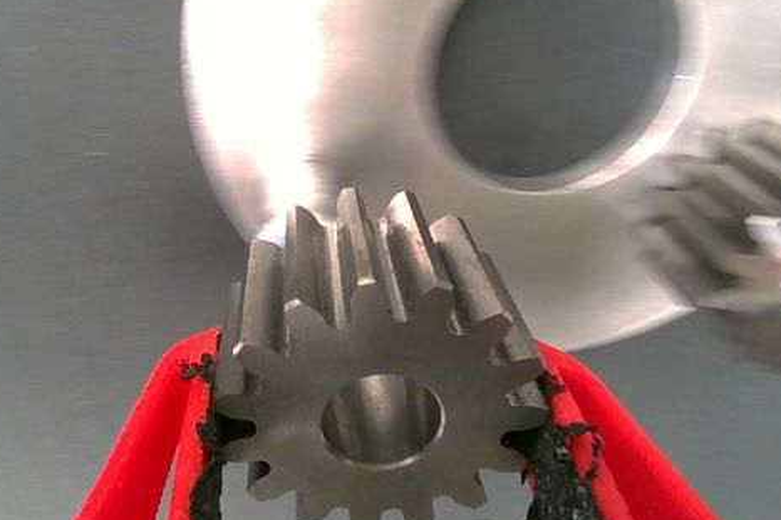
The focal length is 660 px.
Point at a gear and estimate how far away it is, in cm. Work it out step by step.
Position in the image: (381, 361)
Edges: (216, 378), (534, 341)
Apparent size = sqrt((534 - 216)**2 + (378 - 341)**2) = 320 px
Actual size ~ 3.9 cm
Depth = focal length * actual size / apparent size = 660 * 3.9 / 320 = 8.0 cm
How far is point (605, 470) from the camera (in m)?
0.07
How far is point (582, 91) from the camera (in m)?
0.13
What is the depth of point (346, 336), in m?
0.08
